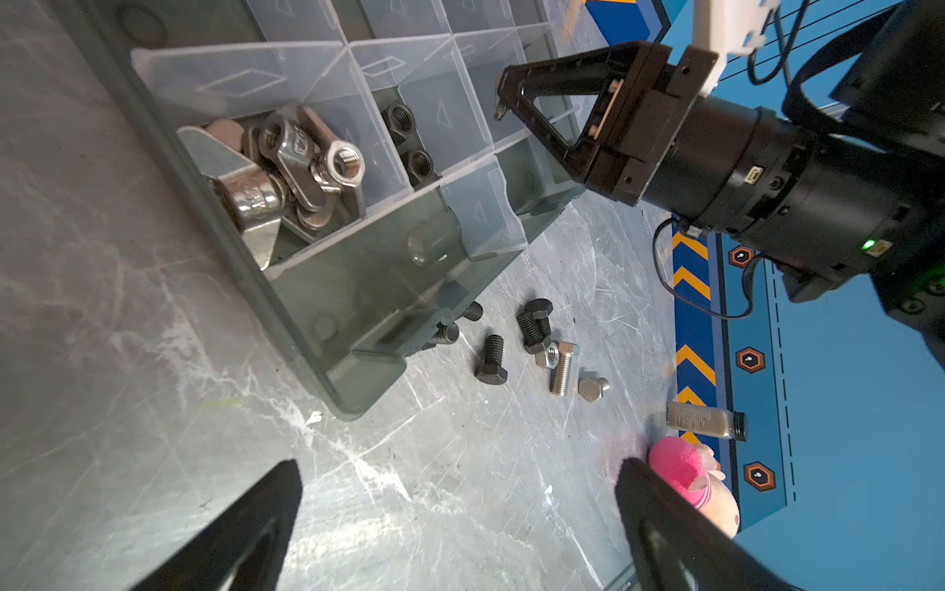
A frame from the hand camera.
In the gripper's forward direction, the gap from the tips to the silver bolt located at column 569, row 349 measures 20.7 centimetres.
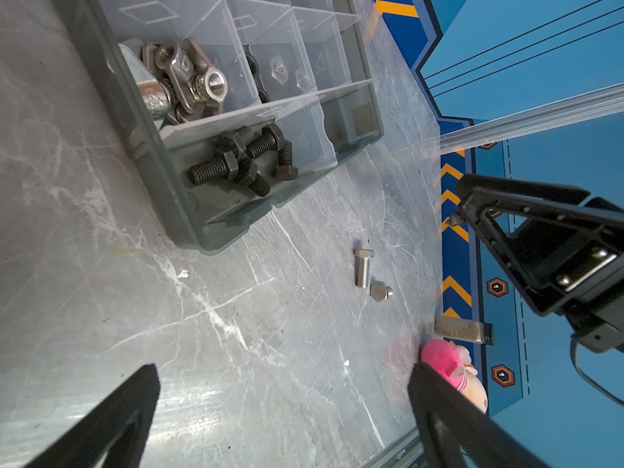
In the gripper's forward direction, the gap from the tips to the bolt located at column 363, row 254 measures 23.9 centimetres.
